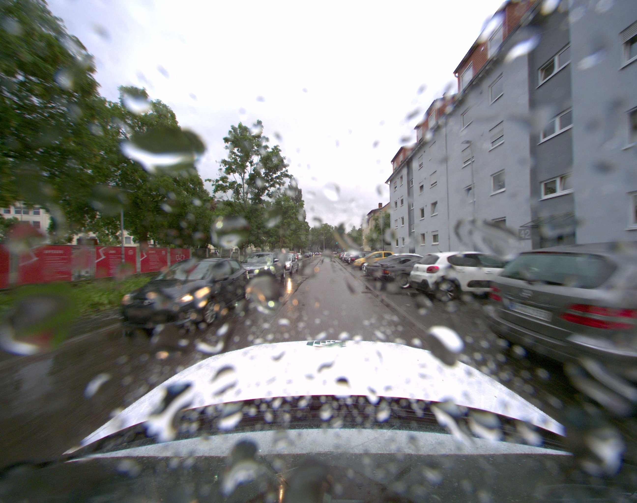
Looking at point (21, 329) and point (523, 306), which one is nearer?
point (523, 306)

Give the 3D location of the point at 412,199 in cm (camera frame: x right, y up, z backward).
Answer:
(1093, 610, -2917)

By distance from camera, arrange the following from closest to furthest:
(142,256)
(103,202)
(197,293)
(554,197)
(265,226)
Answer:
(197,293)
(554,197)
(142,256)
(103,202)
(265,226)

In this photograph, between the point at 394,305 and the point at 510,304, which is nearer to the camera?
the point at 510,304

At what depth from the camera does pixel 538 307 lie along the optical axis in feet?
8.97

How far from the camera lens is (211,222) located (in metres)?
19.2

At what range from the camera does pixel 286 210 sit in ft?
104

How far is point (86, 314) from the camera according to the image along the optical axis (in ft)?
20.8

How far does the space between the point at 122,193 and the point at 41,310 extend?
38.2ft

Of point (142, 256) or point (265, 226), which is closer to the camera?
point (142, 256)

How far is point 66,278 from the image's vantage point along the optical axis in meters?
9.53

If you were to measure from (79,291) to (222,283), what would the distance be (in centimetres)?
523

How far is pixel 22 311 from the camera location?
208 inches

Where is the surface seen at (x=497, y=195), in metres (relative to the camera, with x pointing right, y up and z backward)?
(10.44, 3.22, -14.24)

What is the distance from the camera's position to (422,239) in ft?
85.3

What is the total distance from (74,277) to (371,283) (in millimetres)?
12840

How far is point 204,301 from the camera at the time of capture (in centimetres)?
498

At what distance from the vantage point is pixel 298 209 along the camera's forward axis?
33769 mm

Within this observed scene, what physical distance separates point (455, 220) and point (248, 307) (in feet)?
57.8

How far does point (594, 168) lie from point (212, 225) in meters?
21.6

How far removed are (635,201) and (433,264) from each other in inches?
297

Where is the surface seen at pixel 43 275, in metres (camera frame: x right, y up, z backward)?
(-10.29, -0.94, -8.77)

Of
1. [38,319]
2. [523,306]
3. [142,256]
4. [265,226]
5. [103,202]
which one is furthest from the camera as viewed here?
[265,226]
